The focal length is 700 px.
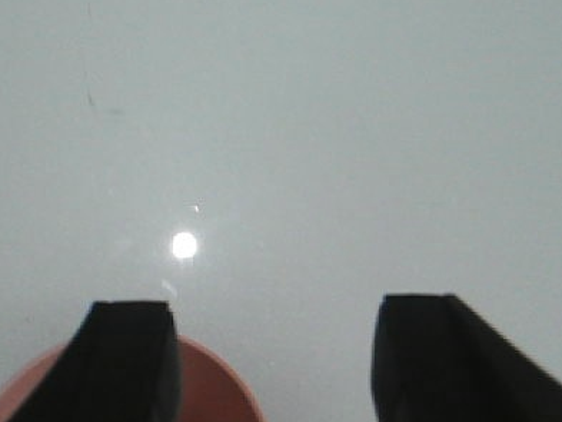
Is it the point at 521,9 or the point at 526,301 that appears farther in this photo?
the point at 521,9

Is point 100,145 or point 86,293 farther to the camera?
point 100,145

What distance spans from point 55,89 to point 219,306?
214mm

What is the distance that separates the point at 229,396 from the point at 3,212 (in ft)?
0.670

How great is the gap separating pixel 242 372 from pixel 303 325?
4.4 centimetres

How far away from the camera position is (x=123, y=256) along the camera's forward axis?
0.426 m

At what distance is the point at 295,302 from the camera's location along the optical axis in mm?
413

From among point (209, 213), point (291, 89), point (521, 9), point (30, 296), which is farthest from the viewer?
point (521, 9)

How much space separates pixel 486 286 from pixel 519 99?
0.158 m

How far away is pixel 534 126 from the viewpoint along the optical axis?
49.3cm

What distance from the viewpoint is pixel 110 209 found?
1.462ft

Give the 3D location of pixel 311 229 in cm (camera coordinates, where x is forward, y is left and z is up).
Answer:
(44.2, -1.9, -1.1)

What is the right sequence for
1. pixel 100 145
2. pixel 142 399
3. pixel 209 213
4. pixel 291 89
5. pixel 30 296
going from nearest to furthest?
pixel 142 399
pixel 30 296
pixel 209 213
pixel 100 145
pixel 291 89

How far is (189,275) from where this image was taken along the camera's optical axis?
1.381ft

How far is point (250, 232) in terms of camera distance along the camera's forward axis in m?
0.439

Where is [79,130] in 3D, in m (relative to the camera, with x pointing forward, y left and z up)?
(0.482, 0.140, 0.055)

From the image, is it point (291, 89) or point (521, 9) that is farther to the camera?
point (521, 9)

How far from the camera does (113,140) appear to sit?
1.568ft

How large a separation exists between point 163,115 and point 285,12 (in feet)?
0.466

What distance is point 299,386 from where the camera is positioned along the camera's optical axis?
1.266 ft

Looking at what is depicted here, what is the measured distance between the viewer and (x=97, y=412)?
8.9 centimetres

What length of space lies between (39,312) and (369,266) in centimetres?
19.4

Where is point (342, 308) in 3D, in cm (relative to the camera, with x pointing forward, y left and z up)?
(41.2, -3.5, -5.6)
